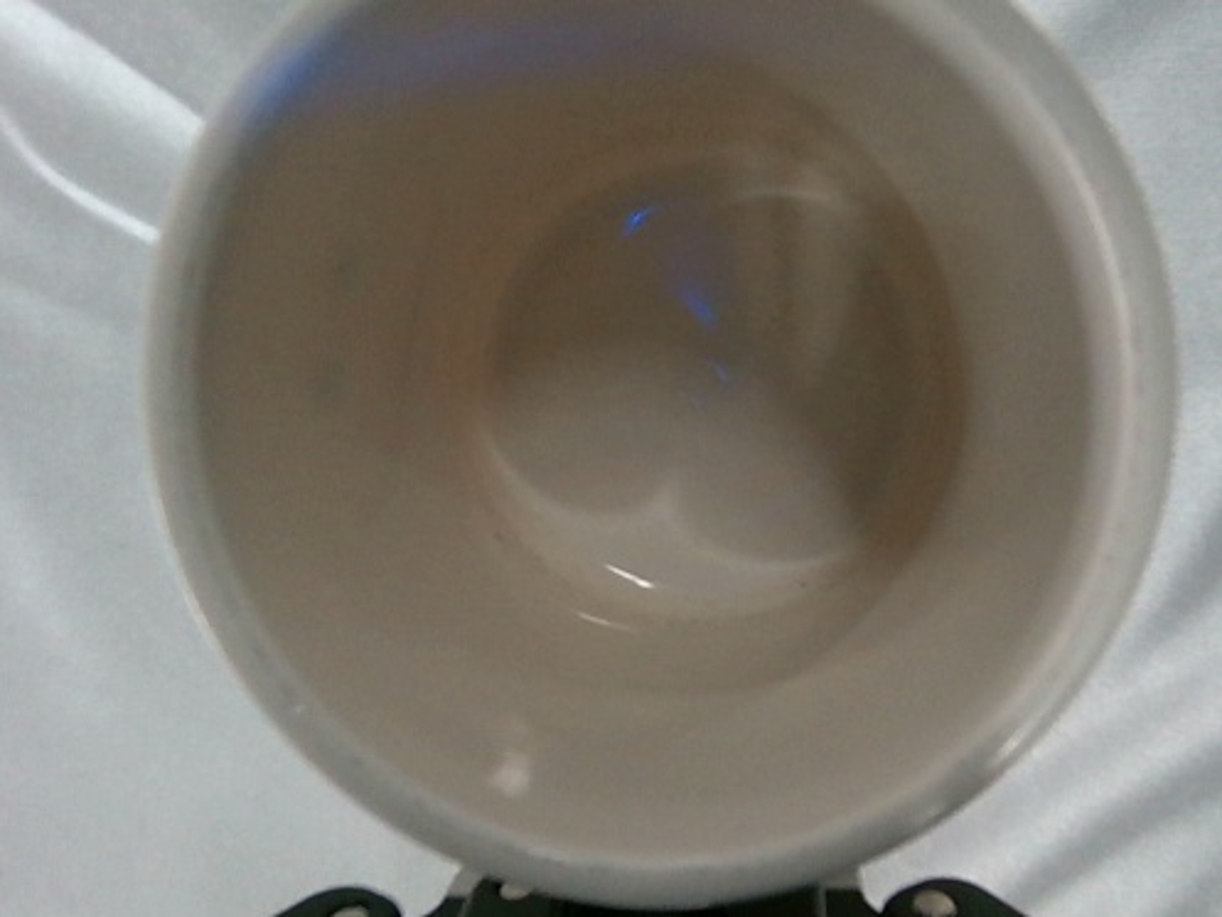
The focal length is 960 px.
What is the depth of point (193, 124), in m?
0.174
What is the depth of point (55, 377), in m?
0.177
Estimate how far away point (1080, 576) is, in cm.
16.5
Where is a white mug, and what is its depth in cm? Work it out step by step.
Position in the image: (665, 379)
Edges: (247, 77), (1073, 685)
Size in the image = √((1073 − 247)² + (685 − 77)²) = 1026 px
Actual size ≈ 17.7 cm
Distance from the camera = focal length × actual size / size in the image = 960 × 17.7 / 1026 = 16.6 cm
